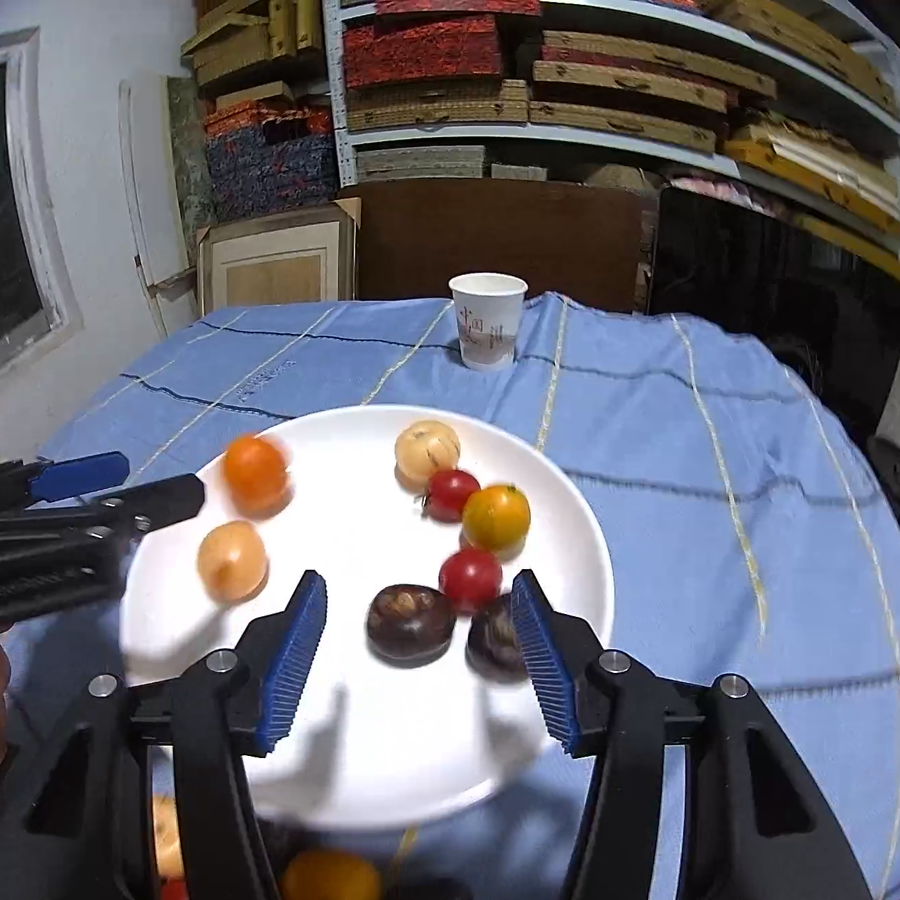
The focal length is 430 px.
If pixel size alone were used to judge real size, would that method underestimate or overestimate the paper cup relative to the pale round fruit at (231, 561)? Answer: Underestimate
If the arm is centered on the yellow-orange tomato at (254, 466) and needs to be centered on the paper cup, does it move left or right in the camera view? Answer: Right
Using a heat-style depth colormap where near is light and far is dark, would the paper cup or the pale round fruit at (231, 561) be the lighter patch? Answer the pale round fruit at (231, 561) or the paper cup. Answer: The pale round fruit
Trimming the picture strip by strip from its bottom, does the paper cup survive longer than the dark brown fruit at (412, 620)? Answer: Yes
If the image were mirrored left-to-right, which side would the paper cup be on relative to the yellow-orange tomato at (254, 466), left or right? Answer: Left
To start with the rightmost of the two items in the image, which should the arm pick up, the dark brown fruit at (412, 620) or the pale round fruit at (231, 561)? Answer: The dark brown fruit
